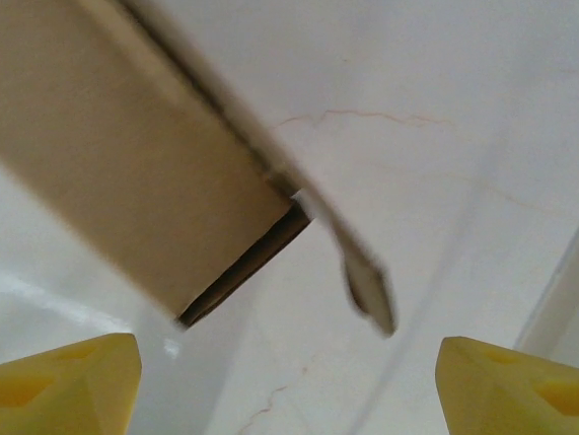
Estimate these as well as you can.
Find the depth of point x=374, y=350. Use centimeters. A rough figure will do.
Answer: about 33 cm
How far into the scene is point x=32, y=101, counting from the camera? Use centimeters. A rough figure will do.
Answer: about 10 cm
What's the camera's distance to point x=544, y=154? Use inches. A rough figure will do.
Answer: about 14 in
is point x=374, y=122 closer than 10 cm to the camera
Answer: no
